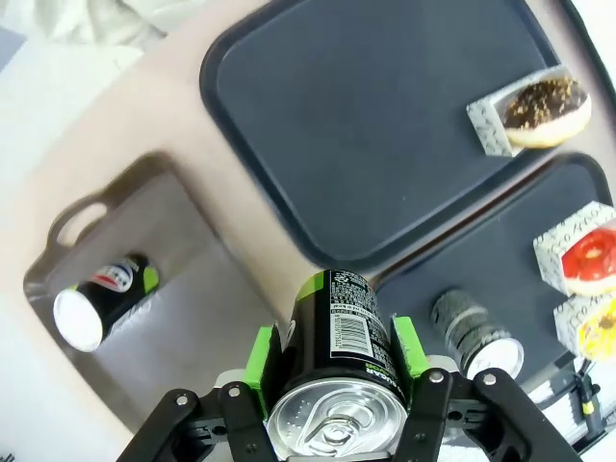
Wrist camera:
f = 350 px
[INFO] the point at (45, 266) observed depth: 0.335 meters
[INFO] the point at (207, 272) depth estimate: 0.340 meters
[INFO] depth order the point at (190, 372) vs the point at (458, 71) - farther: The point at (190, 372)
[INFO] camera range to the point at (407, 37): 0.280 meters
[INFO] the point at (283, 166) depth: 0.314 meters
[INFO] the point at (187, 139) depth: 0.310 meters
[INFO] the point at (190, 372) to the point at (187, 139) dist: 0.261 meters
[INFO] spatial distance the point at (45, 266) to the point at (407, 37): 0.467 meters
